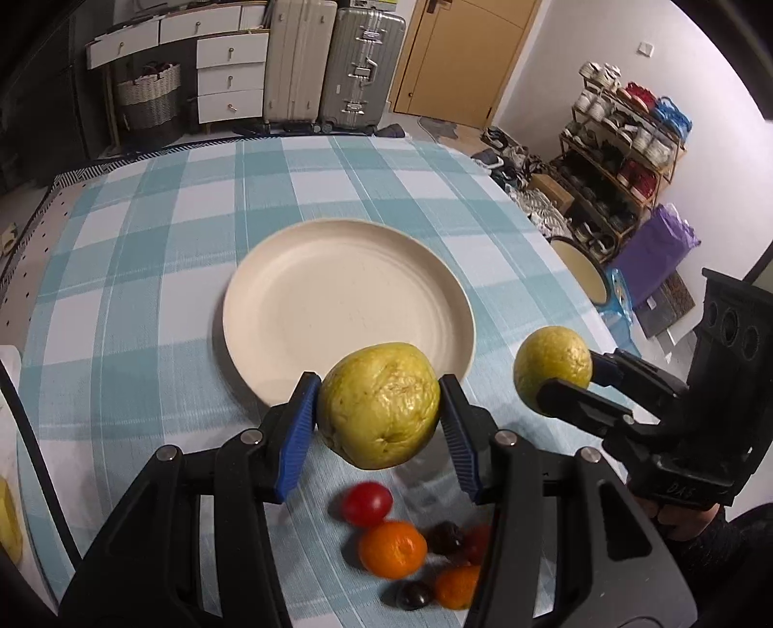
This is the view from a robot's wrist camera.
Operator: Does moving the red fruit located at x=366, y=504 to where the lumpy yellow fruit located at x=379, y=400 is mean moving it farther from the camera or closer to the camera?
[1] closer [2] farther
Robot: [1] closer
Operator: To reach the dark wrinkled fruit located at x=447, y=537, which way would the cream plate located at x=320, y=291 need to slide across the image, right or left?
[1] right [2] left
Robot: [1] right
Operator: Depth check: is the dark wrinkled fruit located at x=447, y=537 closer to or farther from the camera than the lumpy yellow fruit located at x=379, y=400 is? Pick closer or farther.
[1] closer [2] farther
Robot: [2] farther
